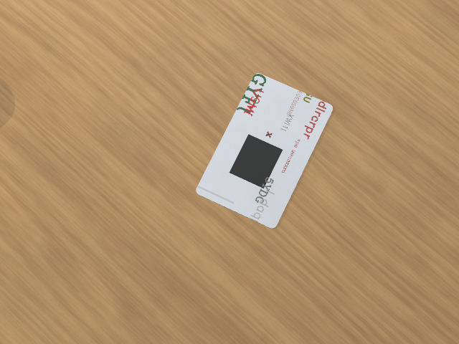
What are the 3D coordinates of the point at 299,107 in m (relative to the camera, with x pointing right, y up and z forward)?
(0.043, 0.040, 0.590)

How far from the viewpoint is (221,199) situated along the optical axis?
0.579 m

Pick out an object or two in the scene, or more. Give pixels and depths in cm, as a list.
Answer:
- card (265, 150): 58.5 cm

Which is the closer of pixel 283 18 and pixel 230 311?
pixel 230 311

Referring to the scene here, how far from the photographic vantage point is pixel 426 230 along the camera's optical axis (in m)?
0.567

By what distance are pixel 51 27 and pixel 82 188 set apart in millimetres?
110

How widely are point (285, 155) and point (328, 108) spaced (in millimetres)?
40

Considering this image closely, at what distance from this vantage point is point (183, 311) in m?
0.564

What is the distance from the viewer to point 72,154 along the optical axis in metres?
0.593

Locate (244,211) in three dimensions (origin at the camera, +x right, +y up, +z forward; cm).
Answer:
(0.9, -2.4, 57.6)

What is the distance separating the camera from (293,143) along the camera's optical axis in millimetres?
585

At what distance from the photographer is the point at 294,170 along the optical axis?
22.85 inches

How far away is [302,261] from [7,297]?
0.177 m

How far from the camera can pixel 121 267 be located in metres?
0.573

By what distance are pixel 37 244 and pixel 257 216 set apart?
0.441ft

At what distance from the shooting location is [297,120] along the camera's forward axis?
58.8 cm
